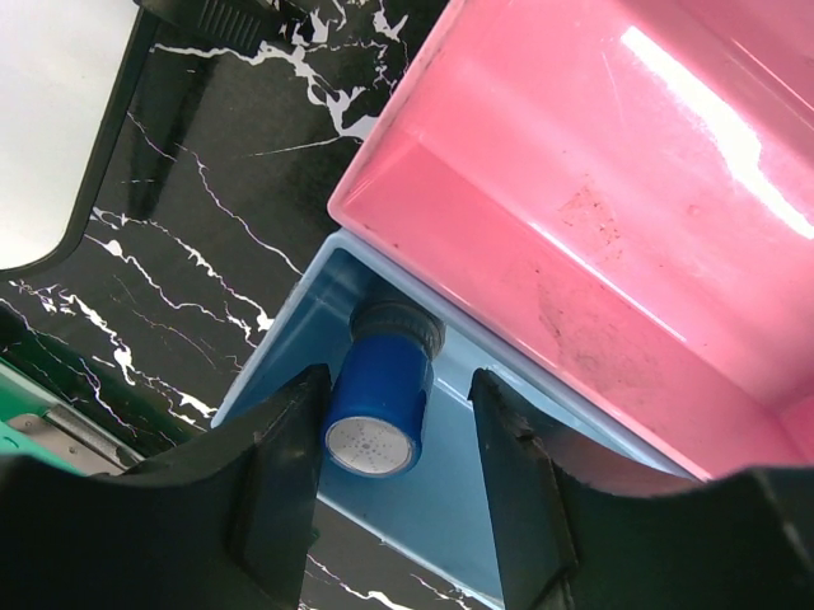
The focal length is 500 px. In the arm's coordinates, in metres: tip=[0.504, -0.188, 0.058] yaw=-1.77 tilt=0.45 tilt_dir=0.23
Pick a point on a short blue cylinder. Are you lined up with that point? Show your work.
Short blue cylinder: at (378, 403)
Where the gripper would land: (402, 373)
Offset right in the image ≈ 0.001 m
Offset up in the image ≈ 0.012 m (measured in the arm's xy plane; from this camera angle, the point appears below the landing spot)
Image right, in the arm's axes = (cos(yaw), sin(yaw)) = (cos(-1.77), sin(-1.77)) = (-0.198, -0.980)
Image up, in the arm's axes = (-sin(yaw), cos(yaw)) = (0.980, -0.198)
Move = offset right × image right + offset up × image up = 0.001 × (-0.198, -0.980) + 0.012 × (0.980, -0.198) = (0.012, -0.003) m
Goal = tip + move = (0.504, -0.188) + (0.012, -0.003) = (0.516, -0.191) m
Length of the move = √(0.012² + (-0.003)²) = 0.012 m
Lined up (within 0.02 m)? 0.012 < 0.02, so yes
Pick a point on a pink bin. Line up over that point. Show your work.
Pink bin: at (599, 216)
Where the gripper would land: (402, 373)
Offset right in the image ≈ 0.054 m
Offset up in the image ≈ 0.042 m
Image right, in the arm's axes = (cos(yaw), sin(yaw)) = (cos(-1.77), sin(-1.77)) = (-0.198, -0.980)
Image up, in the arm's axes = (-sin(yaw), cos(yaw)) = (0.980, -0.198)
Move = offset right × image right + offset up × image up = 0.054 × (-0.198, -0.980) + 0.042 × (0.980, -0.198) = (0.030, -0.061) m
Goal = tip + move = (0.504, -0.188) + (0.030, -0.061) = (0.534, -0.249) m
Length of the move = √(0.030² + (-0.061)²) = 0.068 m
Lined up already (within 0.02 m)? 0.068 ≥ 0.02, so no
